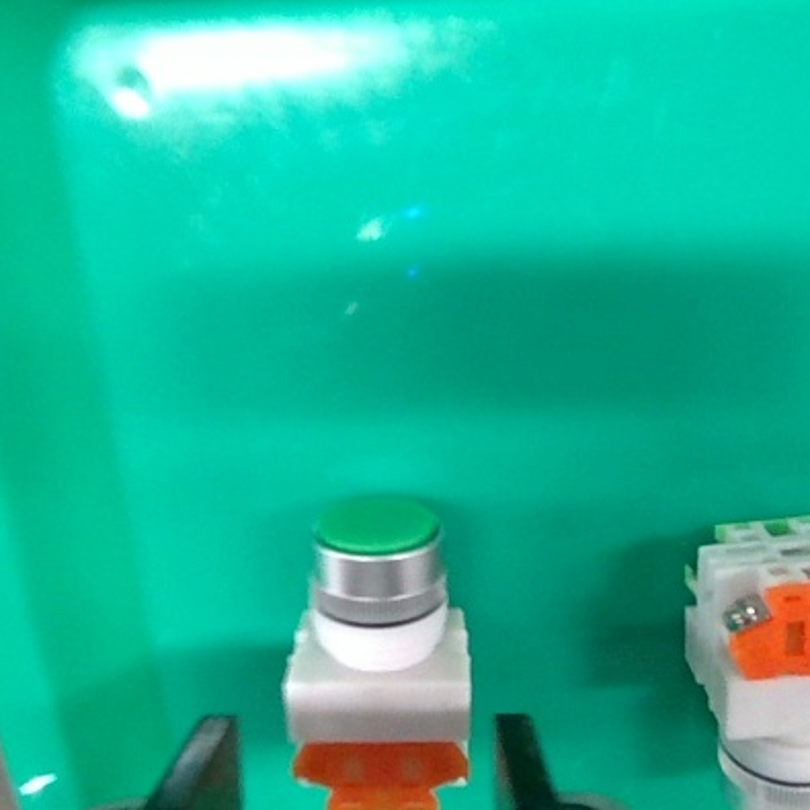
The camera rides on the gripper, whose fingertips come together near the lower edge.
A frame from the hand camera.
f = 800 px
[request] Find the distance between the green tray at <608, 275> and the camera. Answer in millimeters. A rough figure will do.
[reply] 154 mm
[request] Lining up with the green tray at <608, 275> — what's the left/right and up/down move for the gripper, in millimeters? A rough figure will do.
[reply] 48 mm to the right and 105 mm up
[request] up or down, end-effector frame, gripper line to the green button at <376, 523>, how far
Answer in millimeters. A rough figure will do.
[reply] 55 mm up
[request] Can you tell how far the green button at <376, 523> is from the camera, in millimeters? A rough figure will do.
[reply] 164 mm
[request] how far left or right do the fingers have to go to be in line with the green button at <376, 523>
Answer in millimeters. A rough figure will do.
[reply] 2 mm to the right
